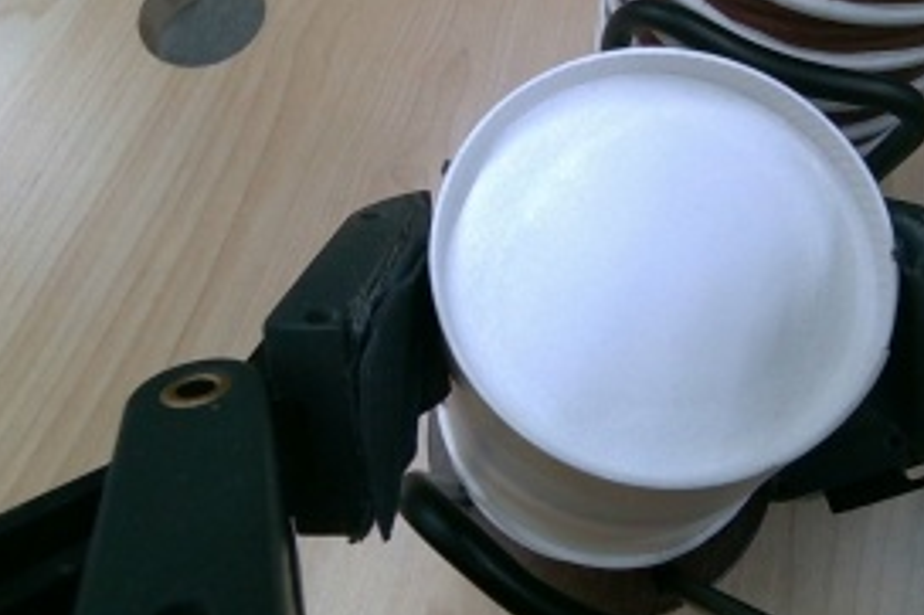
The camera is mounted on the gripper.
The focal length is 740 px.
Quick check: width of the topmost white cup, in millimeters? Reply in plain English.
I'd estimate 55 mm.
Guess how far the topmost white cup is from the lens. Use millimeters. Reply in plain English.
That's 88 mm.
